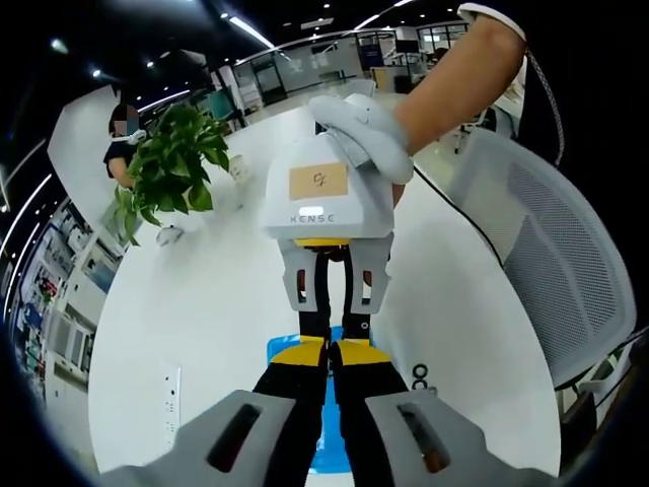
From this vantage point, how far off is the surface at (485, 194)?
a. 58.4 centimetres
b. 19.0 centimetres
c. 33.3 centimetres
c
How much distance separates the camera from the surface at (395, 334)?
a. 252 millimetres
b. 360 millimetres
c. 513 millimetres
a
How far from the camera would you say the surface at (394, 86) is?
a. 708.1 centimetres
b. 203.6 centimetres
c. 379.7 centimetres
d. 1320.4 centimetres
c
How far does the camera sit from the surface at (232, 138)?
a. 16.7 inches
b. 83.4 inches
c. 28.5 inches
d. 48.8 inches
d
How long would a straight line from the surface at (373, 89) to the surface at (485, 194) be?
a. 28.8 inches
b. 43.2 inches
a
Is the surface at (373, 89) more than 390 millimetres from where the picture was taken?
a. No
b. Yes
b
